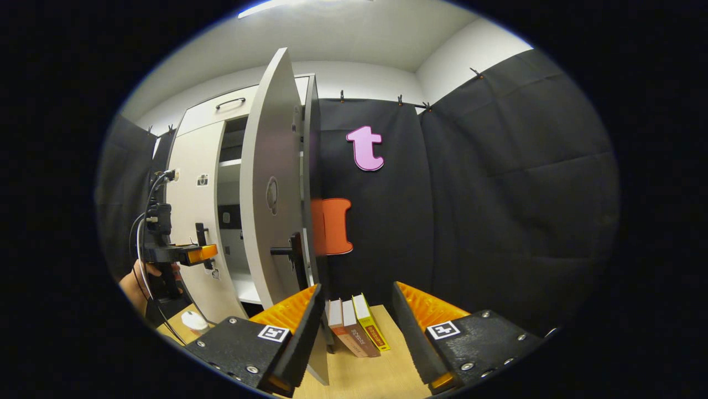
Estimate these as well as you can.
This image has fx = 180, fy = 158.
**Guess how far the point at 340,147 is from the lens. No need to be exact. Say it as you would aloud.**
eighty-one centimetres

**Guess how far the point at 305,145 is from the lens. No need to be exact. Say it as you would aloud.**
thirty-eight centimetres

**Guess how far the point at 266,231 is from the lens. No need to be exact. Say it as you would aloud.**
seventeen centimetres

